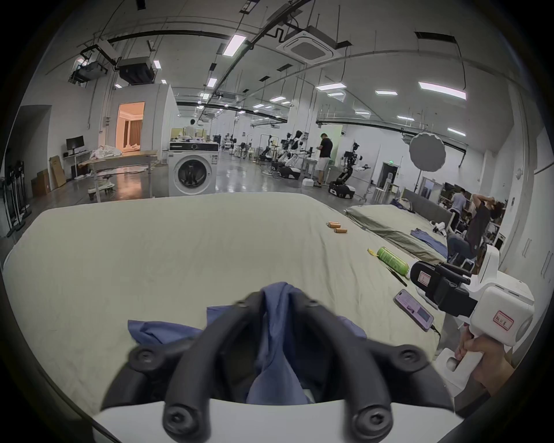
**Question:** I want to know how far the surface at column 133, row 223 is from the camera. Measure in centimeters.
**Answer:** 46.7 cm

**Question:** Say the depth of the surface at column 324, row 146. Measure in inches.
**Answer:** 172.7 in

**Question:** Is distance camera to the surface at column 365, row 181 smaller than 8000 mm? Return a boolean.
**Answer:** true

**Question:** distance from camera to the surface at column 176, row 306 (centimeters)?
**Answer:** 26.4 cm

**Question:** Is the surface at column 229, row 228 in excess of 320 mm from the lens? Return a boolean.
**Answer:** true

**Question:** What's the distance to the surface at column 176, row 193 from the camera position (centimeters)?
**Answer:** 165.7 cm

